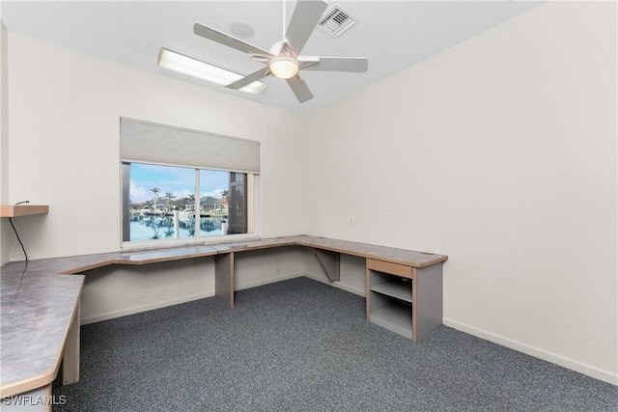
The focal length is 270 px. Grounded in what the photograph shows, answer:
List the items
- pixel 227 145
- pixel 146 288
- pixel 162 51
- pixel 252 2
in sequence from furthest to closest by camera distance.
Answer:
pixel 227 145, pixel 146 288, pixel 162 51, pixel 252 2

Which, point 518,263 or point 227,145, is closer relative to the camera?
point 518,263

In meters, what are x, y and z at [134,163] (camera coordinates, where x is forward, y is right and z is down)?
(3.18, -2.08, -0.51)

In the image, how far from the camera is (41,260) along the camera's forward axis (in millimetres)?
2568

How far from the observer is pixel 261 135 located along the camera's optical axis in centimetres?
416

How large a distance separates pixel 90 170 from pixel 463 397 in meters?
3.87

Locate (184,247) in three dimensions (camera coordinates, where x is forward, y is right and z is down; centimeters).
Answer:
(340, -159, 53)

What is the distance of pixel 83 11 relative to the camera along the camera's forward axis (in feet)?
7.27

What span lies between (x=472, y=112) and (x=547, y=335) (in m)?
2.04

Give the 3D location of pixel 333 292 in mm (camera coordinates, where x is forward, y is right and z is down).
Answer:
(3822, 354, 1249)

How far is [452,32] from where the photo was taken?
249 centimetres

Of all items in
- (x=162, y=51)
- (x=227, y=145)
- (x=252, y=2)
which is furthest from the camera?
(x=227, y=145)

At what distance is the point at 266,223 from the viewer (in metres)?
4.24

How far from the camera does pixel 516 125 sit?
2.32m

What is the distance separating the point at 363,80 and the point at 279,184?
199 cm

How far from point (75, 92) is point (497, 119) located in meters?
4.15

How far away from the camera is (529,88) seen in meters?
2.24

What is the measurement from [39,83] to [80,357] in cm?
257

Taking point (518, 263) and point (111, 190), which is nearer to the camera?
point (518, 263)

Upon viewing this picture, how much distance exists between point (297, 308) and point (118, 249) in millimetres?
2175

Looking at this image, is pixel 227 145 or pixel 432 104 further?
pixel 227 145

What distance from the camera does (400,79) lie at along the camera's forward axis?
321 cm

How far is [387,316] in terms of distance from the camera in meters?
2.80
